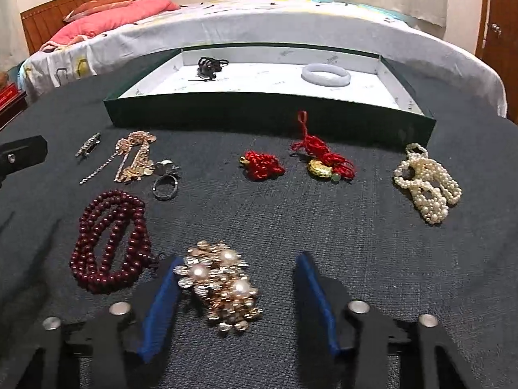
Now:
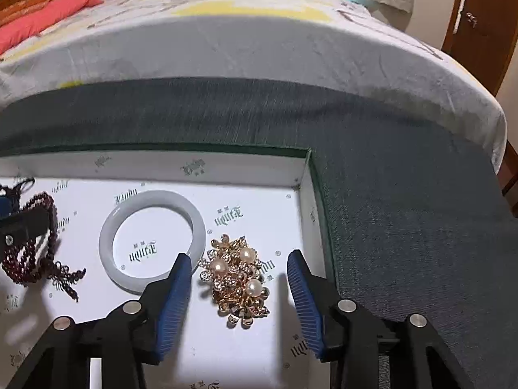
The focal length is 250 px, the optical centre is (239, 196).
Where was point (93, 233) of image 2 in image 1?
[286, 75]
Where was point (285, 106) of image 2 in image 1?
hidden
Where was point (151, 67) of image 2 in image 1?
[272, 39]
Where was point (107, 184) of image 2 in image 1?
[284, 65]
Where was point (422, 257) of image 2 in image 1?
[438, 106]
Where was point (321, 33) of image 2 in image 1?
[374, 27]
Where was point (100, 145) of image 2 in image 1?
[284, 46]
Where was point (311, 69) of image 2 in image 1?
[370, 47]
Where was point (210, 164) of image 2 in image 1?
[338, 59]
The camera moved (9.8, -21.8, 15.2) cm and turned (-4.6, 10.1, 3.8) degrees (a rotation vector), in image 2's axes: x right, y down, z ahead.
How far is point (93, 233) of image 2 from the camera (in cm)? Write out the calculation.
Same point in image 1: (286, 75)
Lens distortion: too large to triangulate
Depth ≈ 14.8 cm
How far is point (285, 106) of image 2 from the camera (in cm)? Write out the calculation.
Same point in image 1: hidden, so can't triangulate
Depth ≈ 26.4 cm
